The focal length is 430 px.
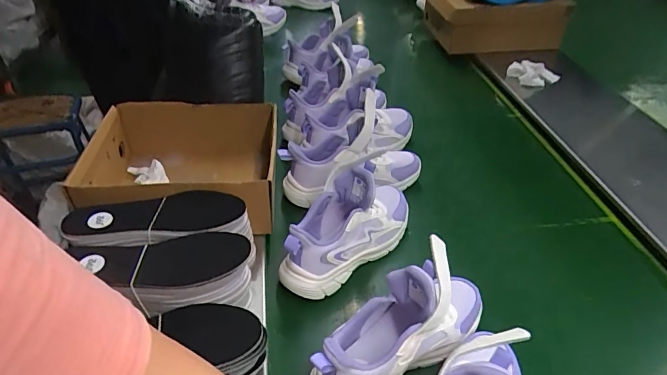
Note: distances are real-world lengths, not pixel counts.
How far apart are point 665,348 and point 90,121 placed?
188.0 centimetres

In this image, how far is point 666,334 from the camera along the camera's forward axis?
526 millimetres

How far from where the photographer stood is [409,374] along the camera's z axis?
505mm

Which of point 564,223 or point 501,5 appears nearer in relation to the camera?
point 564,223

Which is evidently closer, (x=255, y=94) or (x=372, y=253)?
(x=372, y=253)

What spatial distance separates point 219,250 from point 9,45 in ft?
7.88

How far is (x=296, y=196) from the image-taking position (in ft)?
2.31

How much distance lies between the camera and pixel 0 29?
7.107 ft

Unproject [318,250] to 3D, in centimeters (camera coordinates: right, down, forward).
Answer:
(-1.9, 7.9, 54.2)

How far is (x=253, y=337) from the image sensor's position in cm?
46.7

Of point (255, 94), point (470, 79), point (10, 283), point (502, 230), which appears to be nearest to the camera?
point (10, 283)

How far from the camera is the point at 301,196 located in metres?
0.70

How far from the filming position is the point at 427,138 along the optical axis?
0.88 meters

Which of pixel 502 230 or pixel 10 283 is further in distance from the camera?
pixel 502 230

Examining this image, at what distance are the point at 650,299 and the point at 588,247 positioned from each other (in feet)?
0.33

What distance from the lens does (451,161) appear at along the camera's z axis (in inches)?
34.69

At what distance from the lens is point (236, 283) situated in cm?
49.2

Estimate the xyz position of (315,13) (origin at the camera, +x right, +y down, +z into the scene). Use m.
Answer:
(-0.054, -0.525, 1.313)

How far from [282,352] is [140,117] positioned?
0.44m

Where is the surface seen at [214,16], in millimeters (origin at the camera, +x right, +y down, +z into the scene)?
(-191, -274, 697)

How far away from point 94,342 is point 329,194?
16.11 inches

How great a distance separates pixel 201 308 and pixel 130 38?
0.85 m

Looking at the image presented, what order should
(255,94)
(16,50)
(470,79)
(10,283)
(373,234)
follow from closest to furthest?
(10,283) < (373,234) < (255,94) < (470,79) < (16,50)
